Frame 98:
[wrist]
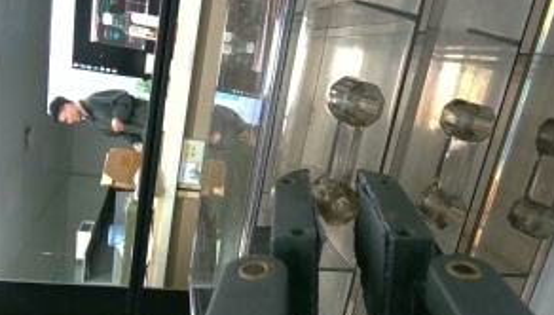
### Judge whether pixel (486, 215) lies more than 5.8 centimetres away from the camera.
Yes.

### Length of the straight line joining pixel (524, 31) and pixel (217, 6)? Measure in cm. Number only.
142.9

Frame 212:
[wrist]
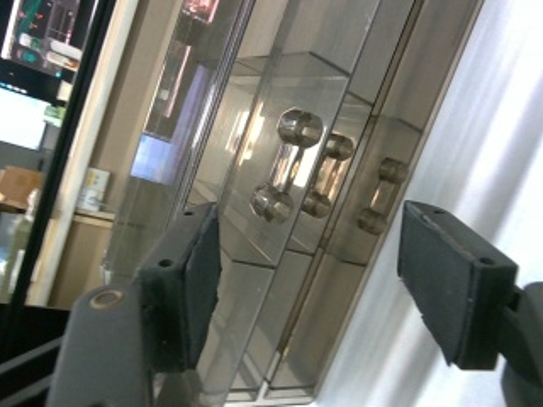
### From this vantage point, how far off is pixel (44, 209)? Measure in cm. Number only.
90.8

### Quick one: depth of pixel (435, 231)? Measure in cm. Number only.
8.4

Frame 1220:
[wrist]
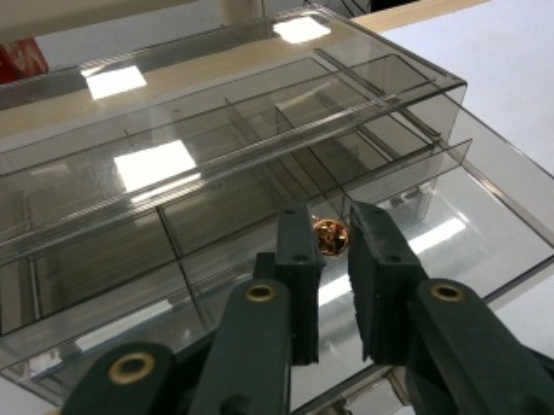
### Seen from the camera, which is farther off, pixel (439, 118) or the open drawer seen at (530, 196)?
pixel (439, 118)

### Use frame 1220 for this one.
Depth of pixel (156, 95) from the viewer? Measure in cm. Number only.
22.6

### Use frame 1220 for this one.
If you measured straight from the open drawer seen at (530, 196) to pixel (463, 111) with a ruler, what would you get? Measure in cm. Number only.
5.0

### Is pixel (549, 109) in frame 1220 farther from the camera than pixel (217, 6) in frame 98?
No.

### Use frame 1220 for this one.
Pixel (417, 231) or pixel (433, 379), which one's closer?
pixel (433, 379)

